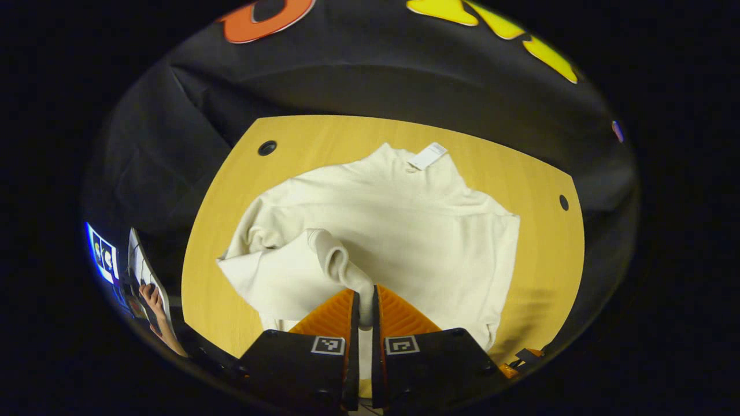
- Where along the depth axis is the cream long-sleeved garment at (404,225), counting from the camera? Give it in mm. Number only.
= 280
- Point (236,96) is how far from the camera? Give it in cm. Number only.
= 32.1
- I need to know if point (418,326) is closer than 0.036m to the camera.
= No
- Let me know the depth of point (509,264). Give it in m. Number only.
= 0.250
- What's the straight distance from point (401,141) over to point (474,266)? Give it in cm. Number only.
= 29.7
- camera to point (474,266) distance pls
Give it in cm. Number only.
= 24.9
